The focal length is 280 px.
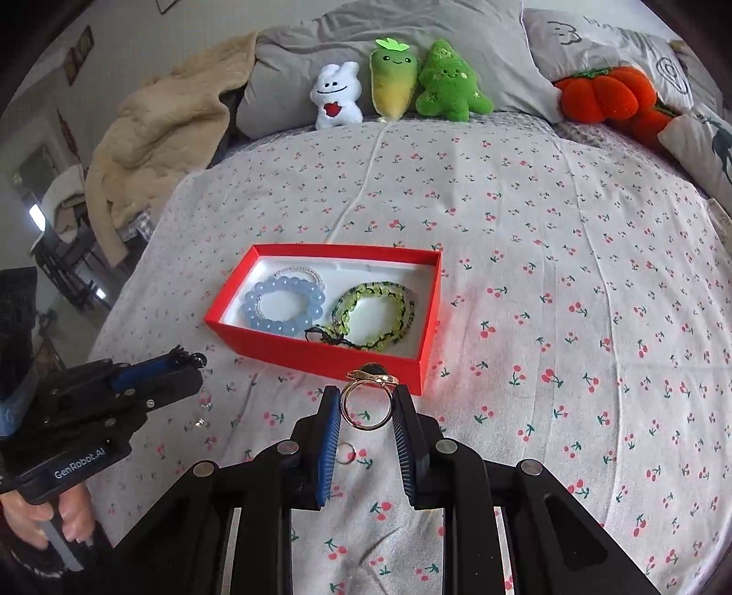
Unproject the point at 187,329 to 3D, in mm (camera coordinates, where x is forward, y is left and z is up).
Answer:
(280, 208, -9)

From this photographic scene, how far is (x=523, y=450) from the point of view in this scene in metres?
0.152

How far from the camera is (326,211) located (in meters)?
0.344

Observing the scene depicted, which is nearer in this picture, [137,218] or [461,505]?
[461,505]

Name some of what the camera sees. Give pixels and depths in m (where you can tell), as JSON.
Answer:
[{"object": "green bead bracelet", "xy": [375, 316]}, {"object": "thin ring", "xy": [347, 454]}, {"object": "gold ring", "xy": [366, 405]}, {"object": "blue bead bracelet", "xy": [284, 307]}, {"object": "open red box", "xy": [320, 355], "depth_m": 0.185}]

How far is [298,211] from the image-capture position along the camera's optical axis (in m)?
0.359

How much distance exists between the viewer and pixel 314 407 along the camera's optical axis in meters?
0.205

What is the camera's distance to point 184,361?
158 mm

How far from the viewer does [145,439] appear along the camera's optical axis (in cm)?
21.1

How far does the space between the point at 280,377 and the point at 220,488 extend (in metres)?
0.165

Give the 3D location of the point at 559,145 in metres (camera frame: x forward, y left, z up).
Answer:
(0.308, -0.308, 0.282)

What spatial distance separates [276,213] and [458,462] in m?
0.394

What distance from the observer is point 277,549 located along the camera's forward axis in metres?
0.043

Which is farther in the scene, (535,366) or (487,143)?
(487,143)

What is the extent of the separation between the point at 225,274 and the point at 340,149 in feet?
0.888

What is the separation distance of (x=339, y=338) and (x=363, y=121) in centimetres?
56.4

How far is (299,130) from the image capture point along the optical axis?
61.4 cm

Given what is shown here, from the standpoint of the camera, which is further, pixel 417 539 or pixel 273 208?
pixel 273 208
